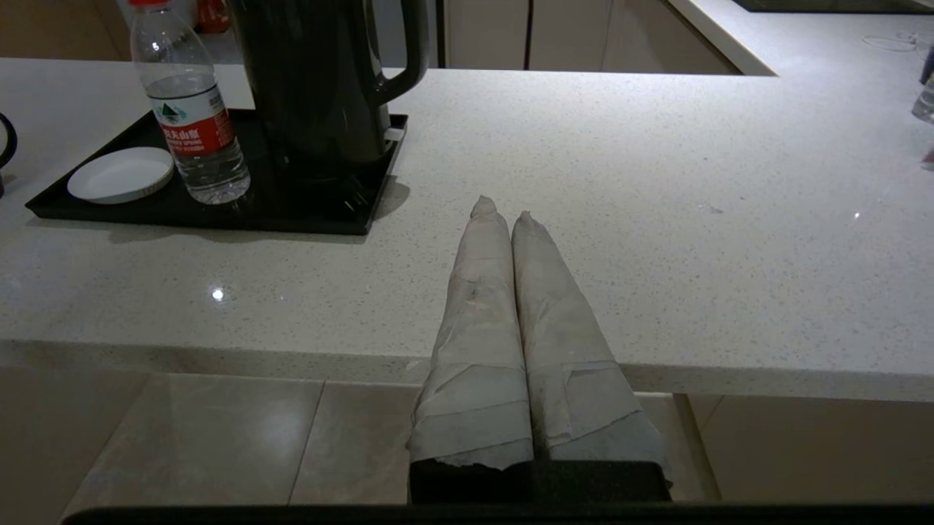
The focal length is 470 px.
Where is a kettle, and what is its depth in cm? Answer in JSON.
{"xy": [322, 88], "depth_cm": 44.0}
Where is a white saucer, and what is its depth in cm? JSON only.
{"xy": [125, 176], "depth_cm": 47.2}
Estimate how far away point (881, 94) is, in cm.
70.0
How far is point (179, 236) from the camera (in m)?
0.426
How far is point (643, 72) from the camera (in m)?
1.448
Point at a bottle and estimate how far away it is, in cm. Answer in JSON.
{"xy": [170, 53], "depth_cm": 39.9}
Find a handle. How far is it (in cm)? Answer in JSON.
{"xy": [394, 86], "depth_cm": 48.0}
